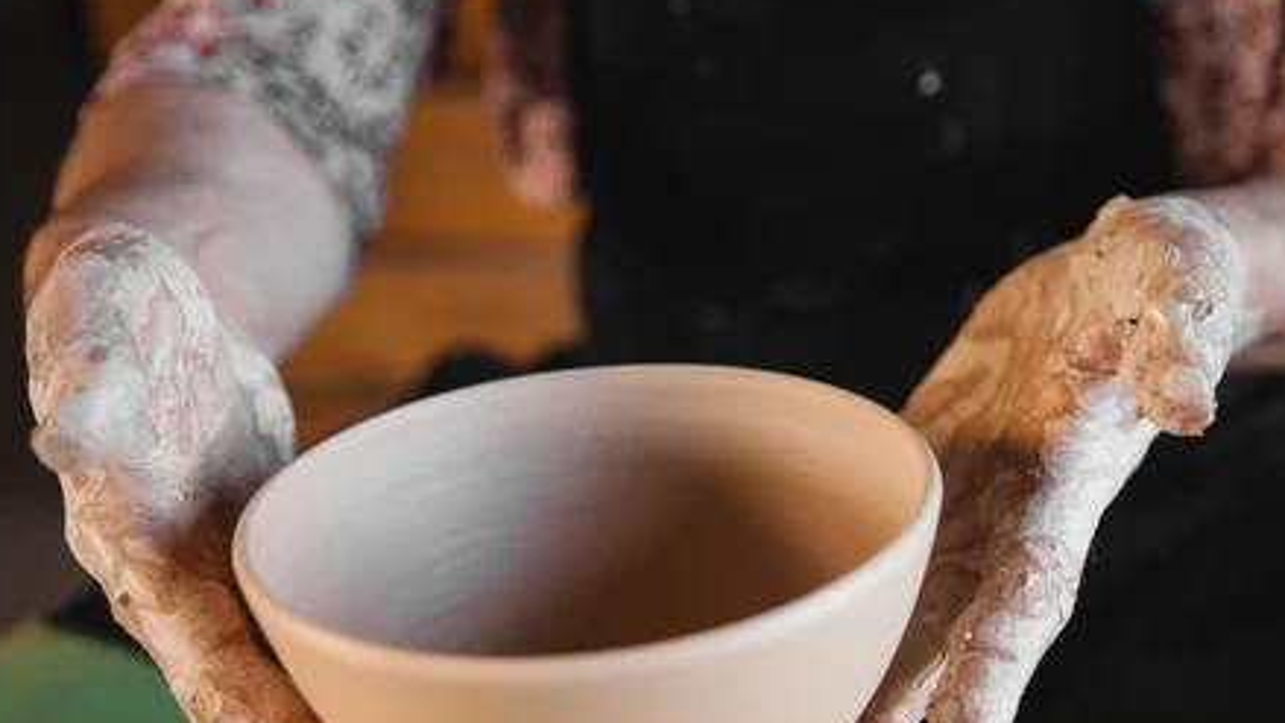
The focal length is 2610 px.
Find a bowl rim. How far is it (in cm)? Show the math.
Pixel: (592, 657)
Edge pixels: (241, 586), (938, 516)
Size in the image = sqrt((938 - 241)^2 + (586 - 516)^2) = 701 px
Real size: about 15.5 cm
Distance from the camera = focal length * real size / size in the image = 2610 * 15.5 / 701 = 57.7 cm
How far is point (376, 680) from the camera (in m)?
0.579
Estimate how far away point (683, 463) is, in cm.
69.3
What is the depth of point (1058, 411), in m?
0.676
